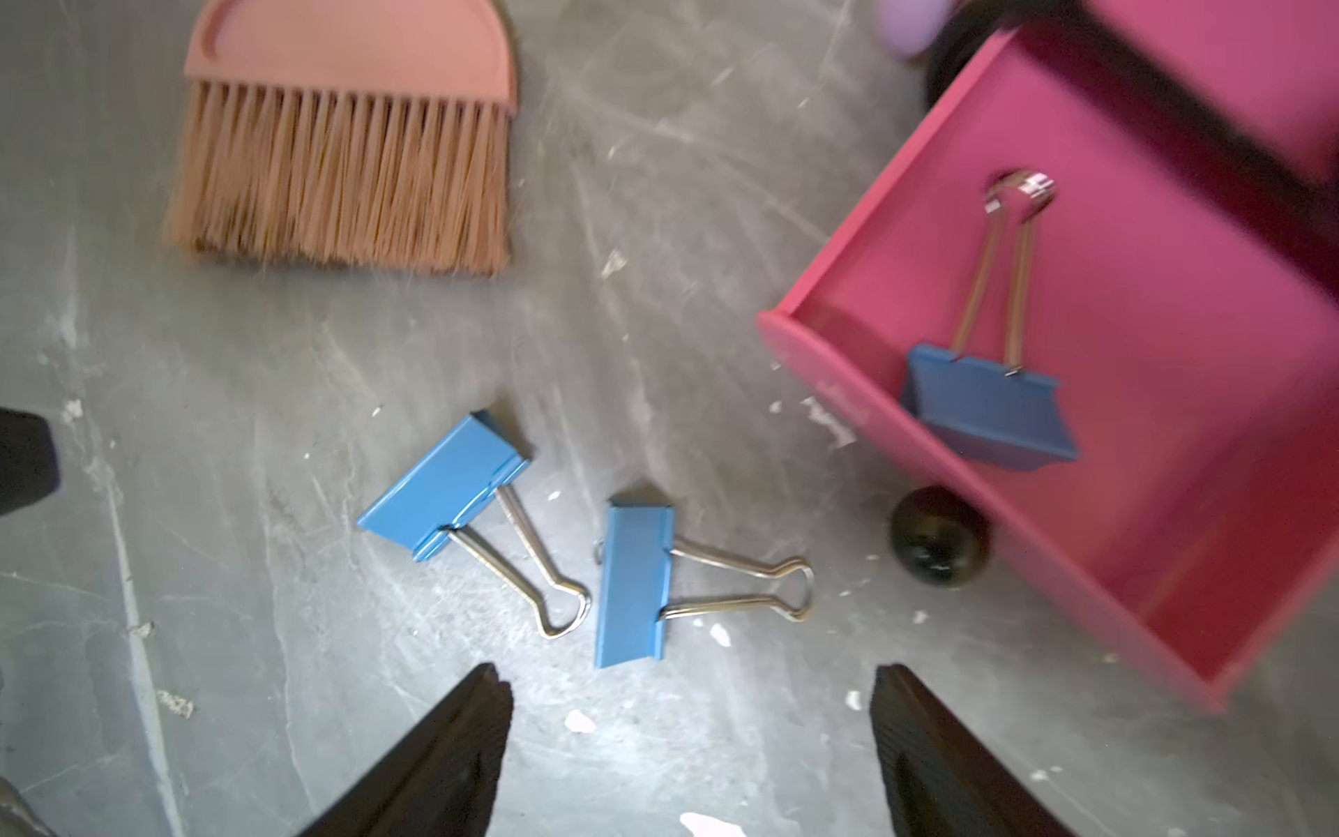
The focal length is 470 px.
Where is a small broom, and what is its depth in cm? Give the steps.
Position in the image: (351, 100)
Edges: (185, 121), (508, 139)
Apparent size = sqrt((508 - 185)^2 + (139 - 121)^2) = 324 px
Actual size: about 11.9 cm
Distance = focal length * actual size / apparent size = 470 * 11.9 / 324 = 17.3 cm
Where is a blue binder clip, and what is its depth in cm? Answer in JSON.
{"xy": [420, 515], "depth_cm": 16.8}
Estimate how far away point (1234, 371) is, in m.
0.17
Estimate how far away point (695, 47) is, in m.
0.19
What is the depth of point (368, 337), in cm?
18.2
